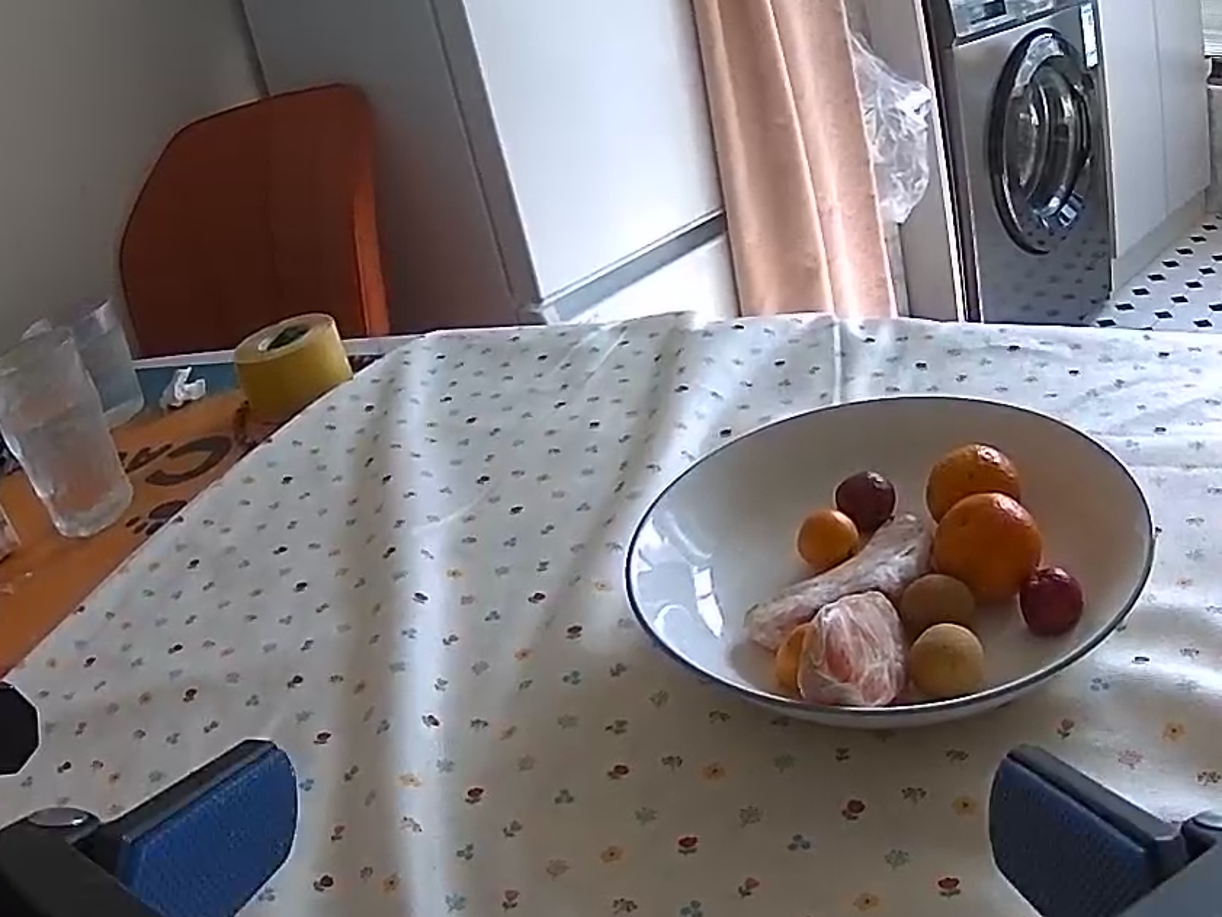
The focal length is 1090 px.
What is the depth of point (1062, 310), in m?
2.10
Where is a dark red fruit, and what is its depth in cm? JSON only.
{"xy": [1054, 598], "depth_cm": 38.2}
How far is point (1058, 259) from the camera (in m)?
2.04
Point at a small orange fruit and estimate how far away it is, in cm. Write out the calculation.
Pixel: (988, 538)
Endpoints: (948, 511), (1028, 574)
Apparent size = sqrt((1028 - 948)**2 + (574 - 511)**2) = 102 px
Real size ~ 4.0 cm
Distance from the camera = focal length * real size / apparent size = 1090 * 4.0 / 102 = 42.7 cm
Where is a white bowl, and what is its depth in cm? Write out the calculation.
Pixel: (715, 551)
Endpoints: (626, 574), (1153, 550)
Apparent size = sqrt((1153 - 626)**2 + (574 - 550)**2) = 528 px
Real size ~ 20.6 cm
Distance from the camera = focal length * real size / apparent size = 1090 * 20.6 / 528 = 42.5 cm
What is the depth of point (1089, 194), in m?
2.06
